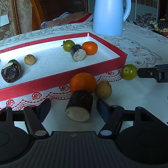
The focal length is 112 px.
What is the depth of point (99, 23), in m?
0.449
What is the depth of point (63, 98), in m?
0.181
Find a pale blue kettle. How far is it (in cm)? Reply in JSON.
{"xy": [109, 10], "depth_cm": 40.1}
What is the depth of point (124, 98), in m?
0.174
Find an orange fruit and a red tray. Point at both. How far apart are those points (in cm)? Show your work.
Orange fruit: at (82, 82), depth ≈ 16.1 cm
Red tray: at (51, 77), depth ≈ 18.0 cm
Difference in the image plane ≈ 5.0 cm
Depth difference = 18.0 - 16.1 = 1.9 cm
Straight-line distance = sqrt(difference in the image plane^2 + depth difference^2) = sqrt(5.0^2 + 1.9^2) = 5.3 cm
